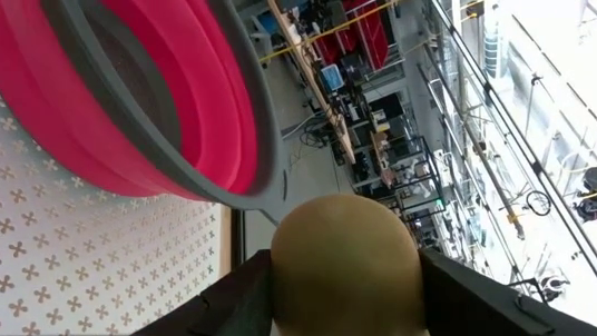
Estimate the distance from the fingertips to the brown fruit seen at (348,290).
Distance is 1.9 centimeters.
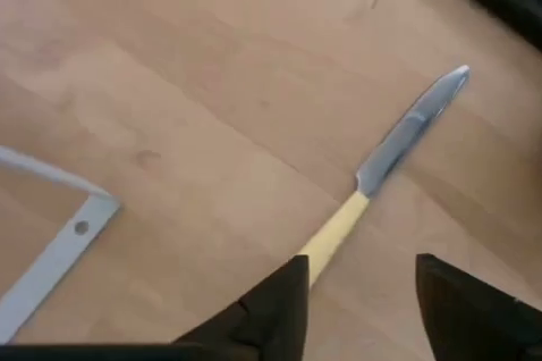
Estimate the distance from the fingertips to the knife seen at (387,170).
Distance is 10.7 centimeters.
